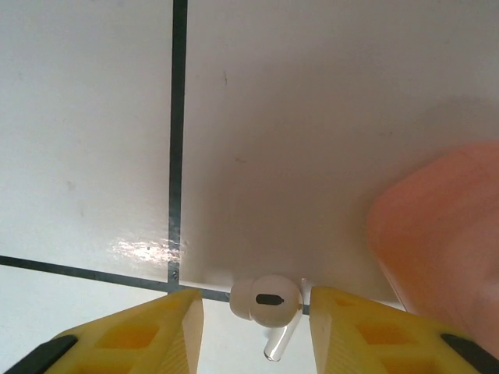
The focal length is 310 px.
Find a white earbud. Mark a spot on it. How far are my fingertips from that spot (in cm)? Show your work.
Where the fingertips would meet: pixel (256, 303), depth ≈ 9.3 cm
White earbud: pixel (266, 298), depth ≈ 9.3 cm
Forward = object depth - fingertip depth = 9.3 - 9.3 = 0.0 cm
Right of the fingertips ≈ 0.3 cm
Down from the fingertips ≈ -0.2 cm
Total distance = sqrt(forward^2 + right^2 + down^2) = sqrt(0.0^2 + 0.3^2 + (-0.2)^2) = 0.4 cm
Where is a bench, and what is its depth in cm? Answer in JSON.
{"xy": [312, 116], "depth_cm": 8.4}
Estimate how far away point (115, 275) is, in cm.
10.8
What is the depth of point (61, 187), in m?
0.100
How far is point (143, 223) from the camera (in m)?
0.100
